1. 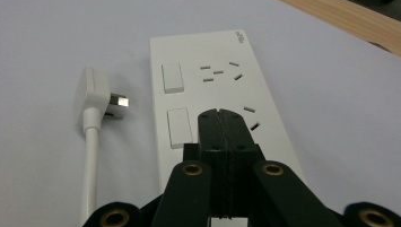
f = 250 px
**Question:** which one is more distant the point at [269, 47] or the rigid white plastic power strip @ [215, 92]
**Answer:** The point at [269, 47].

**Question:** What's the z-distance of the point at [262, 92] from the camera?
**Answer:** Around 17.9 cm.

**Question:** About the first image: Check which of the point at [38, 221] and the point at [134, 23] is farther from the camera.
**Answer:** The point at [134, 23].

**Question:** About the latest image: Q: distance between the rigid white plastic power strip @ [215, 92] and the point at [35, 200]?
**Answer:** Around 14.0 cm.

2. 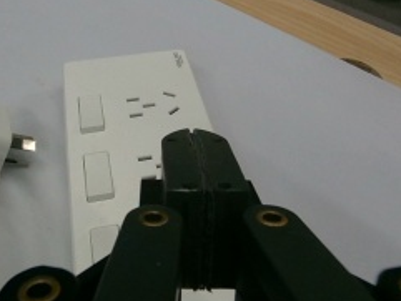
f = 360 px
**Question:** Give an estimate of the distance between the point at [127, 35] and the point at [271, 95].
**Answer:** Around 12.7 cm.

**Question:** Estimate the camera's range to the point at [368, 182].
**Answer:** Around 23.6 cm.

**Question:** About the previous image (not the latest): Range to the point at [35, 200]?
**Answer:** Around 15.7 cm.

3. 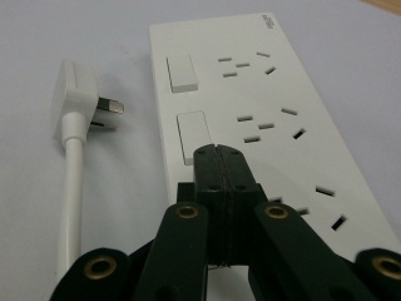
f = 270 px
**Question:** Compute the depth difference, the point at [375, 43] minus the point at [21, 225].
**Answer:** Around 7.6 cm.

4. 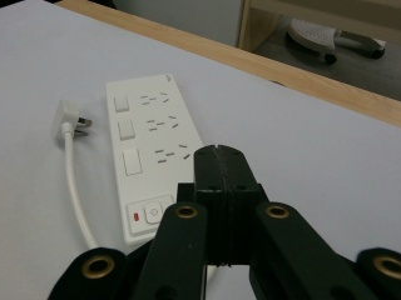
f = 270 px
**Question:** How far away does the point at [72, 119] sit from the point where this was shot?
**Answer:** Around 27.2 cm.

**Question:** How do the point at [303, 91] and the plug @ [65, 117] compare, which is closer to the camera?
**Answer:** The plug @ [65, 117].

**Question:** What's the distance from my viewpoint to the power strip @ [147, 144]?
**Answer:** Around 26.1 cm.

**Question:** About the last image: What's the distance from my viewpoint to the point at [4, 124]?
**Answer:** Around 30.6 cm.

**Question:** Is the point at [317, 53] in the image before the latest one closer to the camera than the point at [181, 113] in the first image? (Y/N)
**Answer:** N.

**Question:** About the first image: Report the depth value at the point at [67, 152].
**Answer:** Around 17.6 cm.

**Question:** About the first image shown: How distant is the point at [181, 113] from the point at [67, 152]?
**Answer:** Around 8.9 cm.

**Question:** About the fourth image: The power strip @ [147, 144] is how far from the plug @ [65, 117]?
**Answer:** Around 8.8 cm.

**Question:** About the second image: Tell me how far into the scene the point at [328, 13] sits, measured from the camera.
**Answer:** Around 37.3 cm.

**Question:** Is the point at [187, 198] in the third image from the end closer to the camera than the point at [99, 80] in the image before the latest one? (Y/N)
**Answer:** Y.

